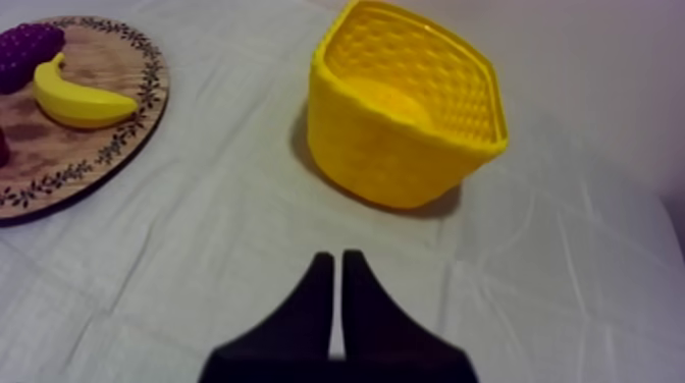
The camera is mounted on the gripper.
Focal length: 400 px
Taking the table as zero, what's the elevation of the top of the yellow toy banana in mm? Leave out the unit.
35
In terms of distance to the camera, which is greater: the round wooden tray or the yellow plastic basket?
yellow plastic basket
